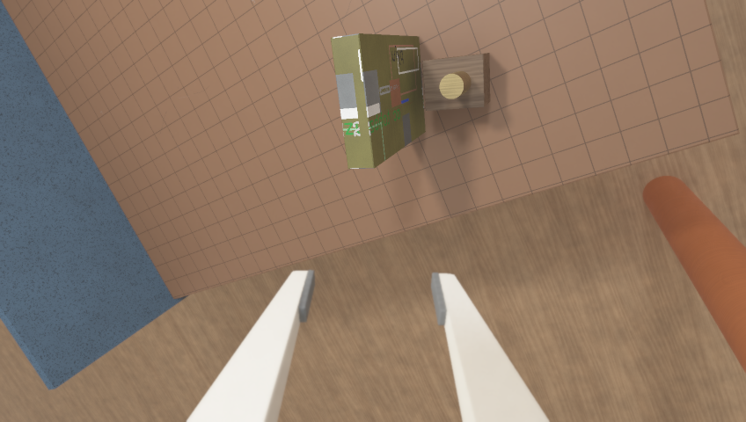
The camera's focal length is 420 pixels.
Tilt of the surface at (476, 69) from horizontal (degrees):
0
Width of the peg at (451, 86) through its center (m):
0.023
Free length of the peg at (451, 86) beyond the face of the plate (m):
0.043
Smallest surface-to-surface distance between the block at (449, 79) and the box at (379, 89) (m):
0.015
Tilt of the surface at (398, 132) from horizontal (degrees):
90
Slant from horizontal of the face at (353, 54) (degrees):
0
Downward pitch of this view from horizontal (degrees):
60
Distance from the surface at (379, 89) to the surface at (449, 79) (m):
0.071
